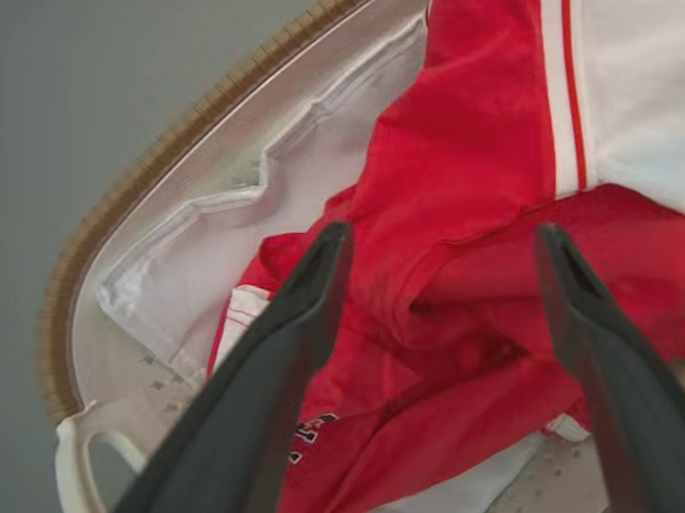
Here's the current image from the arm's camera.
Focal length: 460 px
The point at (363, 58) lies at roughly 23.5cm from the camera.
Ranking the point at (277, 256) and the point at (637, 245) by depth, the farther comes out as the point at (277, 256).
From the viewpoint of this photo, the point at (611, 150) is 17.0cm away.
